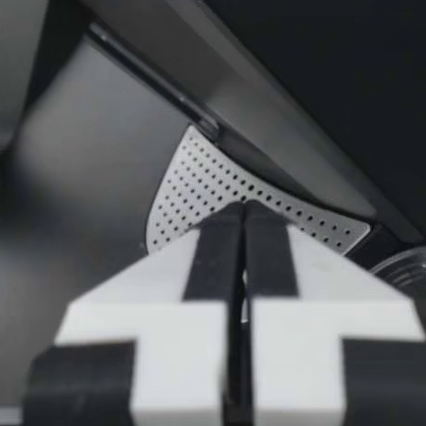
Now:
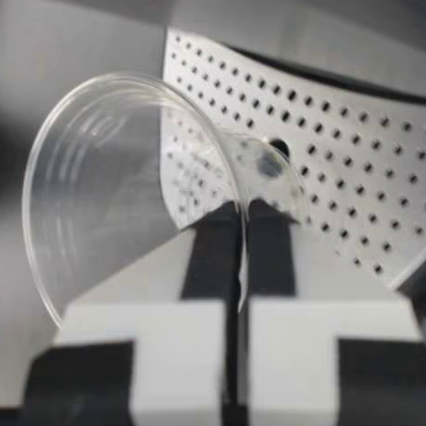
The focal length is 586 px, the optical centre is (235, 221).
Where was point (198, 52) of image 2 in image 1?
[201, 151]
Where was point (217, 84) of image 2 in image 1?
[206, 172]
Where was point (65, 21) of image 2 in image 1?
[110, 112]
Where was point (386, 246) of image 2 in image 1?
hidden
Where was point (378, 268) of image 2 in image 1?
hidden
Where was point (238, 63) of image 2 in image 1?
[224, 162]
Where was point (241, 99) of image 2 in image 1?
[219, 184]
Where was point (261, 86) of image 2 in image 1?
[233, 179]
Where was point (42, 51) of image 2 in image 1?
[84, 127]
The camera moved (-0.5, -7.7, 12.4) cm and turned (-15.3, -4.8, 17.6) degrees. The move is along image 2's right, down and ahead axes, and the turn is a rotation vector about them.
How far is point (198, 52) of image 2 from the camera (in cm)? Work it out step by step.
Same point in image 1: (201, 151)
Lens distortion: small
With the camera's turn undone = (201, 151) rotated by (15.3, 4.8, -17.6) degrees = (203, -7)
Parallax in y = -7 - 52 = -59 px
Pixels from centre = -7 - 221 = -228 px
Depth = (focal length * move down - pixels from centre * move ahead) / parallax = (586 * (-7.7) - (-228) * 12.4) / (-59) = (-4512.2 - (-2827.2)) / (-59) = -1685 / (-59) = 28.6 cm
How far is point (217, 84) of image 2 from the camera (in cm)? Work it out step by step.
Same point in image 1: (206, 172)
Lens distortion: small
With the camera's turn undone = (206, 172) rotated by (15.3, 4.8, -17.6) degrees = (215, 14)
Parallax in y = 14 - 84 = -70 px
Pixels from centre = 14 - 221 = -207 px
Depth = (focal length * move down - pixels from centre * move ahead) / parallax = (586 * (-7.7) - (-207) * 12.4) / (-70) = (-4512.2 - (-2566.8)) / (-70) = -1945.4 / (-70) = 27.8 cm
